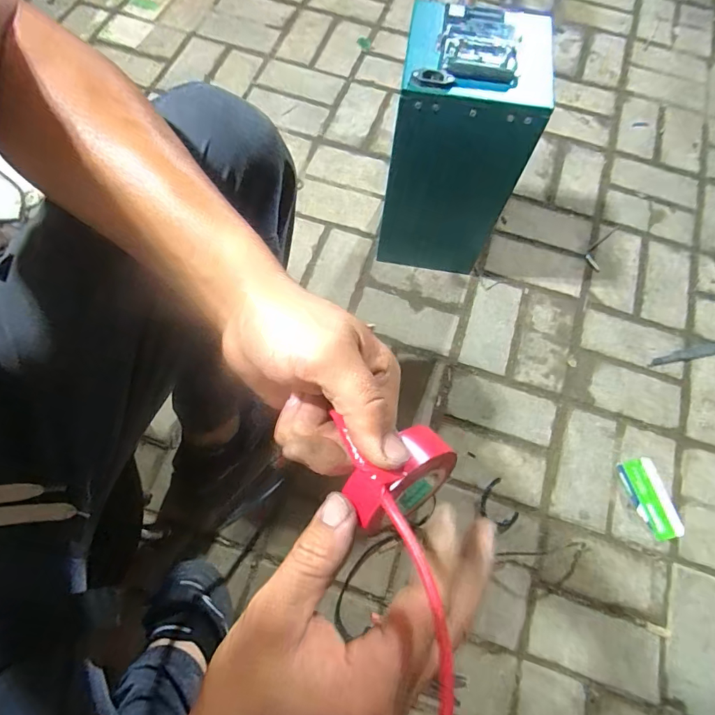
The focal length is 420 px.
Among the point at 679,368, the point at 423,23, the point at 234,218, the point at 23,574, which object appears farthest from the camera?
the point at 679,368

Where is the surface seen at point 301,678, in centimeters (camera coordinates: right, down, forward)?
(-2.1, 12.0, 15.2)

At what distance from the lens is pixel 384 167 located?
0.89 metres

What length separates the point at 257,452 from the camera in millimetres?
567

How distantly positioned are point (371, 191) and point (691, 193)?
2.170 ft

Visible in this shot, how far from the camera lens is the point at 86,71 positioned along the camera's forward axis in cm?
24.2

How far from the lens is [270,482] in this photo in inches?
23.82

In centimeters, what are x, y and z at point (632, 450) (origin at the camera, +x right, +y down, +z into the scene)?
(44.8, 15.2, 68.4)

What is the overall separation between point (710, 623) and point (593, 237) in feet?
2.18

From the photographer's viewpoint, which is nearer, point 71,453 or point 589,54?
point 71,453

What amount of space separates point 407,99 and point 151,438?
1.968 feet

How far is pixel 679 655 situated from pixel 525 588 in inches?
8.81

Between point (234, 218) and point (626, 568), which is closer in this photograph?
point (234, 218)

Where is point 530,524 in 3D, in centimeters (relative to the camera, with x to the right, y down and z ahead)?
(26.5, 25.8, 63.7)

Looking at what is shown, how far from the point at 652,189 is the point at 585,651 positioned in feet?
2.87

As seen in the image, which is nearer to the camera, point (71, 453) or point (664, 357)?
point (71, 453)

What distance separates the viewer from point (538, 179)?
2.919 feet

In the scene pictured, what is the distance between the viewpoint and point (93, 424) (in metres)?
0.35

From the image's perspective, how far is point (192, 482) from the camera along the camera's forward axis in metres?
0.57

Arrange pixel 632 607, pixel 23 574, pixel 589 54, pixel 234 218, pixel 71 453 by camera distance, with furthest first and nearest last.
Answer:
pixel 589 54
pixel 632 607
pixel 71 453
pixel 23 574
pixel 234 218

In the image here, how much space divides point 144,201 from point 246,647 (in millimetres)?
222

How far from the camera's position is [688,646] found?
583mm

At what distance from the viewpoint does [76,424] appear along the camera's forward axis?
0.34m
